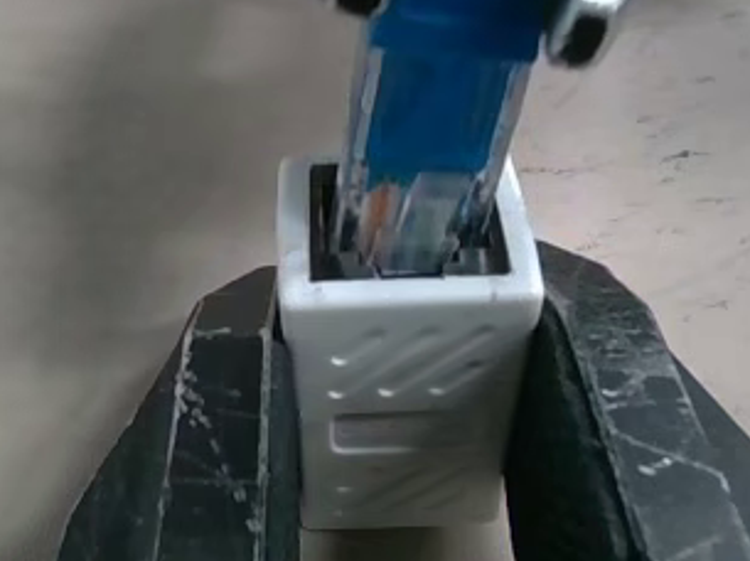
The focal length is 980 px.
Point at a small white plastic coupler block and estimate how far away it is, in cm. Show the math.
Location: (409, 365)
Edges: (288, 344), (527, 344)
Apparent size = 527 − 288 = 239 px
Actual size ≈ 1.9 cm
Distance from the camera = focal length × actual size ÷ apparent size = 980 × 1.9 ÷ 239 = 7.8 cm
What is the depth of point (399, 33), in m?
0.065
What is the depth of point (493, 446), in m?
0.084
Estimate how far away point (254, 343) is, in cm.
7.4
